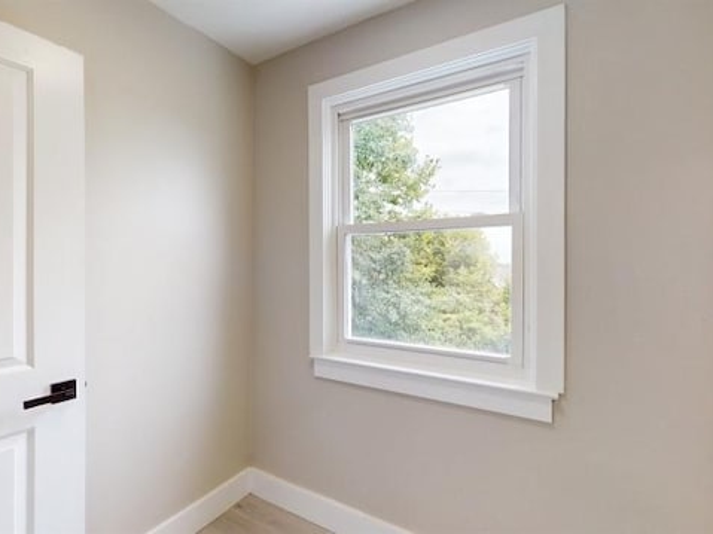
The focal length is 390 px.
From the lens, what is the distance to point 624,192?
1.28 meters

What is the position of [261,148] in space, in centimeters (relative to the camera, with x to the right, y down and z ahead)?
(-52, -64, 213)

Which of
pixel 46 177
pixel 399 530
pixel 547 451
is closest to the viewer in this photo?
pixel 46 177

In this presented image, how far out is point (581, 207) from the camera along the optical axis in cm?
135

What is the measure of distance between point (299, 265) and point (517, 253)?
1.02 meters

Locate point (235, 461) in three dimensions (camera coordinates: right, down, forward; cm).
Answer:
(-64, 104, 209)

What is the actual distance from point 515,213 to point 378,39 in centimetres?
97

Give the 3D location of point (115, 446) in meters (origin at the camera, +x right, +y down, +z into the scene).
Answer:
(-0.95, 0.71, 1.53)

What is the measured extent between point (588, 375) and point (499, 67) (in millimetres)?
1169

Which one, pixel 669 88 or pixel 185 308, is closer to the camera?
pixel 669 88

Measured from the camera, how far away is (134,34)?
159 centimetres

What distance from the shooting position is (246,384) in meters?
2.16

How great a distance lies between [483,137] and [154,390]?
1.75 m

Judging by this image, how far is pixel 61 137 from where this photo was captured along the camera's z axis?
1211mm

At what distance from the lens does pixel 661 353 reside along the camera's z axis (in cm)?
124

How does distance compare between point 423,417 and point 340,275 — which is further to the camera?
point 340,275

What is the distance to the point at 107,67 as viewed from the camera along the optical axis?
150cm

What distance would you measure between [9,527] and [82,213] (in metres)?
0.94

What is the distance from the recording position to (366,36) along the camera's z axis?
5.81 ft

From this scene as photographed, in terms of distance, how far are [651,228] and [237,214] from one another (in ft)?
5.76

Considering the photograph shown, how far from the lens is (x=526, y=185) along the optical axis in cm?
149

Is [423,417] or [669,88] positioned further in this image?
[423,417]

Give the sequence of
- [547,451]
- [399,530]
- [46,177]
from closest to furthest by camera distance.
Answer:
[46,177] → [547,451] → [399,530]
